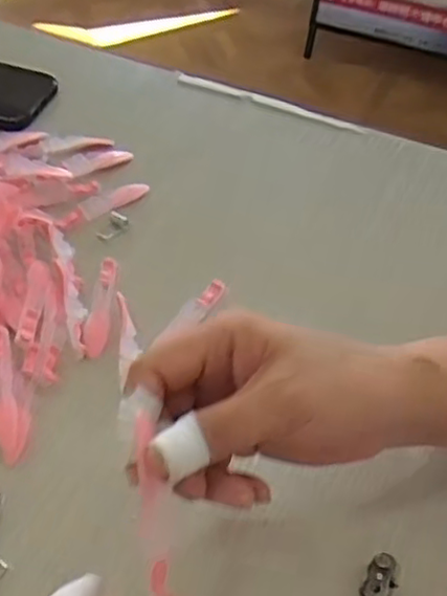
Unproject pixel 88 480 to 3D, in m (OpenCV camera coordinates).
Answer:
(-0.073, 0.099, 0.364)

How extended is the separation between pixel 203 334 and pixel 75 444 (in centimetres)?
13.8

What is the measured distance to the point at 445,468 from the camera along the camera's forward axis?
1.201 feet

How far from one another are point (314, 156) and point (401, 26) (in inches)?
54.69

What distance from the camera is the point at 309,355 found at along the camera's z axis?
0.275 m

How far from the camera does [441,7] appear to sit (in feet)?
5.781

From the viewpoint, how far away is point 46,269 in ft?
1.494

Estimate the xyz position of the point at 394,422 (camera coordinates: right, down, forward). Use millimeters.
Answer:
(71, 53, 288)

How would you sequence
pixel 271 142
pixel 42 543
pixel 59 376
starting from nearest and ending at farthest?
pixel 42 543, pixel 59 376, pixel 271 142

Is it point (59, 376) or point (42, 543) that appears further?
point (59, 376)

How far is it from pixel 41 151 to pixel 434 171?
0.304 meters

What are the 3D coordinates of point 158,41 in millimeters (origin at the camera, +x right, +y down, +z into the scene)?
(-191, -735, 2071)

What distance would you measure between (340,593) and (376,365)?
0.402 feet

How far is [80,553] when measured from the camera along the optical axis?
33.6 centimetres

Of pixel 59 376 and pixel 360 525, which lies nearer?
pixel 360 525

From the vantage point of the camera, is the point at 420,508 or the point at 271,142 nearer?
the point at 420,508

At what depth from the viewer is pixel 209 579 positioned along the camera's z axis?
0.327 meters

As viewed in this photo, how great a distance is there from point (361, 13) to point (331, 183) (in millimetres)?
1431

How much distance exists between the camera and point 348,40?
190.4cm

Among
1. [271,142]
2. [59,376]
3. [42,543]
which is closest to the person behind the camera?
[42,543]

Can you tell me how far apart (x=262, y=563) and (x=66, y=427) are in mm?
131

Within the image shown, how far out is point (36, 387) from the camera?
396mm

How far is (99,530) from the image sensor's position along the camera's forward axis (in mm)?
345
